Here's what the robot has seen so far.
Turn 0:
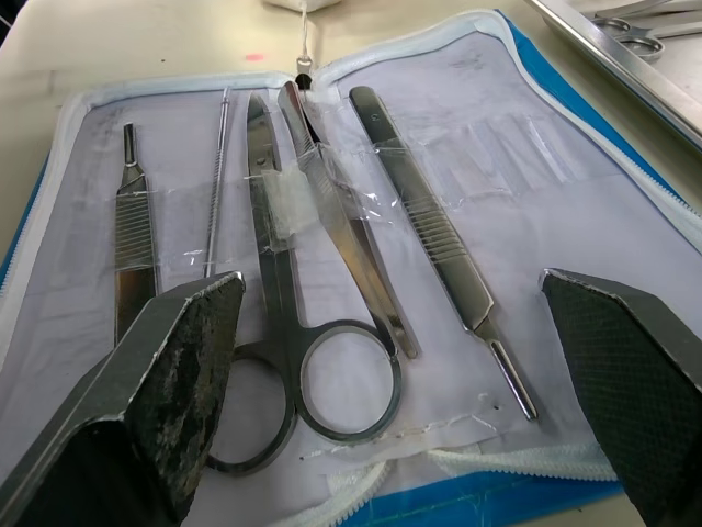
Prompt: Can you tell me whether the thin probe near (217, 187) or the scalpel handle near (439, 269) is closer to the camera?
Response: The scalpel handle

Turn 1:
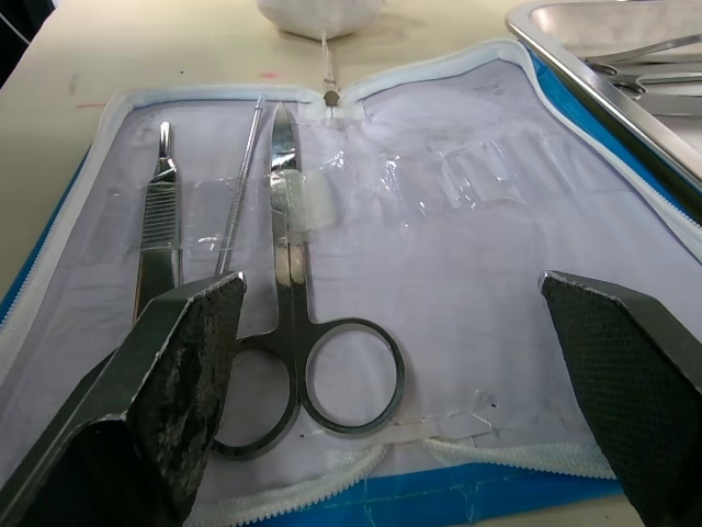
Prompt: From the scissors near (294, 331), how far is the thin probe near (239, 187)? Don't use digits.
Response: Fifty-six millimetres

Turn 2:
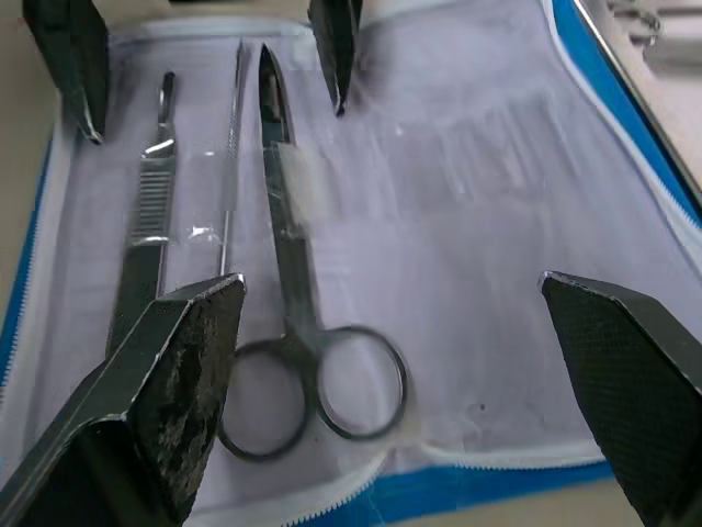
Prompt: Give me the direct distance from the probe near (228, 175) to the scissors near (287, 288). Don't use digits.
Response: Forty-five millimetres

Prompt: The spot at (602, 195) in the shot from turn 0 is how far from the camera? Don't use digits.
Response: One hundred nineteen millimetres

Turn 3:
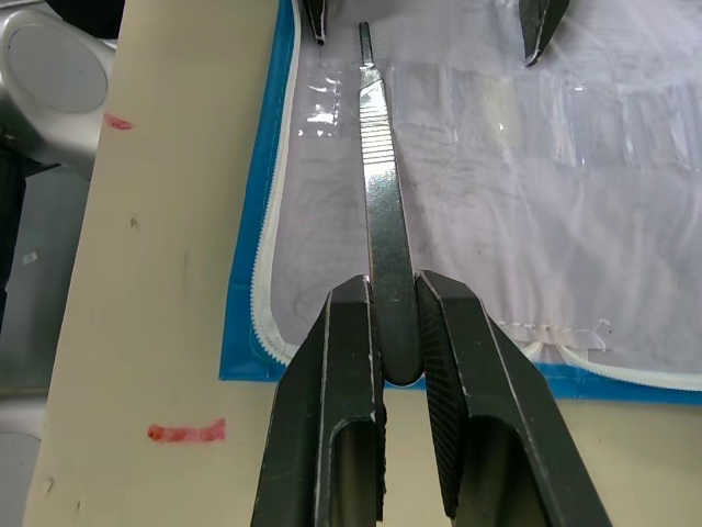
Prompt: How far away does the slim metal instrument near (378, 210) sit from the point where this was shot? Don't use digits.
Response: One hundred eight millimetres

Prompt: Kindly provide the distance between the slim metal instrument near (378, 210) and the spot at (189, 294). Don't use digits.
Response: Sixty-six millimetres

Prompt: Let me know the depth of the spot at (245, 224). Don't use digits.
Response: One hundred thirty-five millimetres

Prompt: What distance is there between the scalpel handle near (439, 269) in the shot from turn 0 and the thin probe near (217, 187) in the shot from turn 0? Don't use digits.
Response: Seventy-one millimetres

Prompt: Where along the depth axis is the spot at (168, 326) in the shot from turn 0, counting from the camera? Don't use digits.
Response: Sixty-five millimetres

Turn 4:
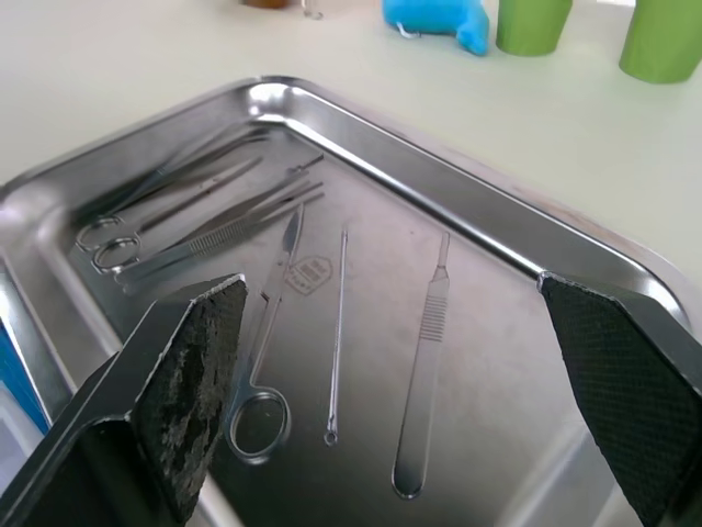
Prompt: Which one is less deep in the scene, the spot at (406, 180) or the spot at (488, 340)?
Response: The spot at (488, 340)

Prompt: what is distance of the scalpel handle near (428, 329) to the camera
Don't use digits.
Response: One hundred seventy-eight millimetres

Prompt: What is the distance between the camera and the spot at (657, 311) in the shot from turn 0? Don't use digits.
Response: Sixty-nine millimetres

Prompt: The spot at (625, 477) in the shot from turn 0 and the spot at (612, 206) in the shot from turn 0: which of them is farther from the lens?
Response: The spot at (612, 206) in the shot from turn 0

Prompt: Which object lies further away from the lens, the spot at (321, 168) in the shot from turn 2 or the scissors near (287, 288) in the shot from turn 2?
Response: The spot at (321, 168) in the shot from turn 2

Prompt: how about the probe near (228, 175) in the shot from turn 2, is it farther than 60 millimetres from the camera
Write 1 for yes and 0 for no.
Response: 1

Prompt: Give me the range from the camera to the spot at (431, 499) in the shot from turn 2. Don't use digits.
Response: One hundred two millimetres

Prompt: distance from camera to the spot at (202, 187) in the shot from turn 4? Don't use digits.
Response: Two hundred fifty-two millimetres

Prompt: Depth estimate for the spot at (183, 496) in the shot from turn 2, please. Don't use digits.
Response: Sixty-six millimetres

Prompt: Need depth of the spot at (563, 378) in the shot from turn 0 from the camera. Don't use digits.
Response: Ninety millimetres

